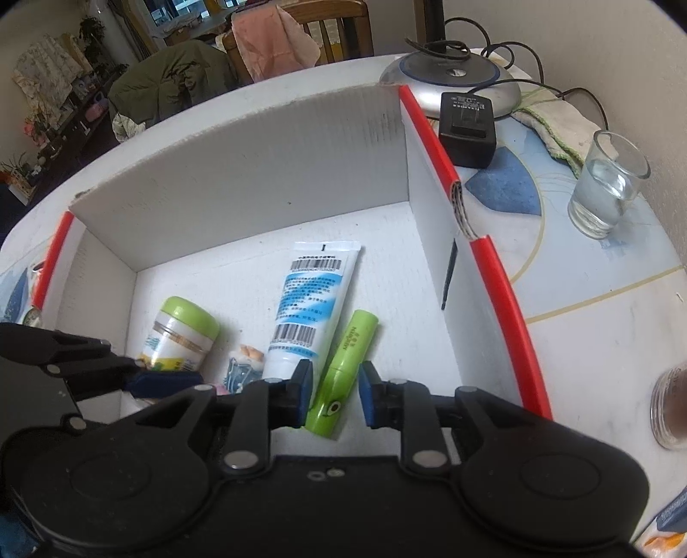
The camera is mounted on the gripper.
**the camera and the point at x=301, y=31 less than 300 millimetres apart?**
Nope

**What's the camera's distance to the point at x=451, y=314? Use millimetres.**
183 millimetres.

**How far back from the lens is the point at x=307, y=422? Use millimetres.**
The camera is 180 millimetres from the point at x=307, y=422.

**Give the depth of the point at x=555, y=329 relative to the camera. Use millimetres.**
185 millimetres or so.

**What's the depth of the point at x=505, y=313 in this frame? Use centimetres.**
It's about 9.6 centimetres away.

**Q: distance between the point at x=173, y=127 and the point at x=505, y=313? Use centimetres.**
My estimate is 55.6 centimetres.

